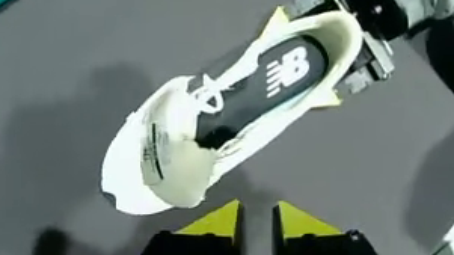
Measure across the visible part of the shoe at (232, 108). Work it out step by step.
Physical size ≈ 8.1 cm
Edge pixels: (207, 74), (261, 148)
Size in pixels = √((261 − 207)² + (148 − 74)²) = 92 px
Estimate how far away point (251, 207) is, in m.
0.345
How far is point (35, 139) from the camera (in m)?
0.285
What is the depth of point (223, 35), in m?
0.361
